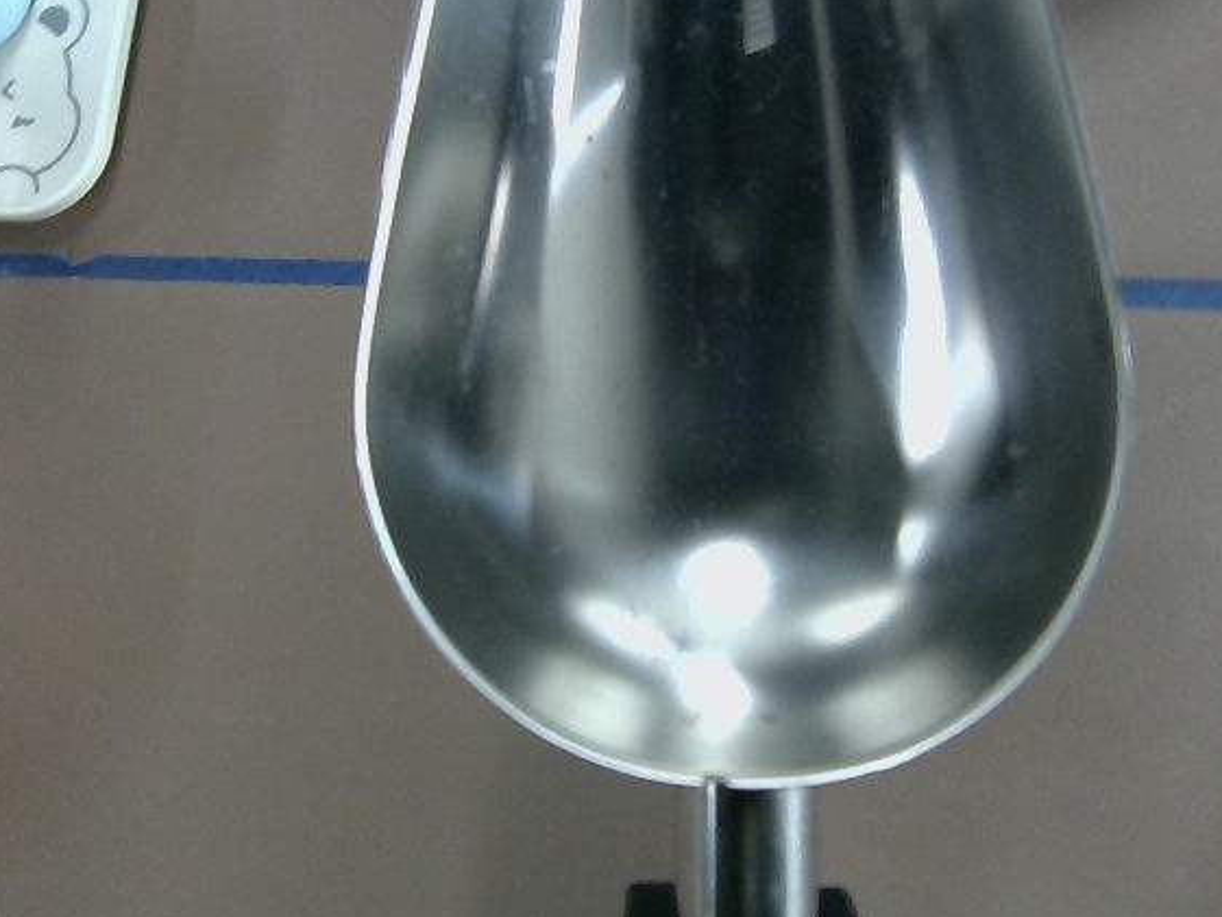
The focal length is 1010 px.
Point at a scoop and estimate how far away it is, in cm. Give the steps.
Position in the image: (741, 371)
Opposite edges: (358, 405), (1125, 405)
Apparent size = 1125 - 358 = 767 px
Real size ~ 8.2 cm
Depth = focal length * real size / apparent size = 1010 * 8.2 / 767 = 10.8 cm
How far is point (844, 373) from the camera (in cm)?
11.1
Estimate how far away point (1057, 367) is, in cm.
10.8
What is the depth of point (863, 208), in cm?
11.2
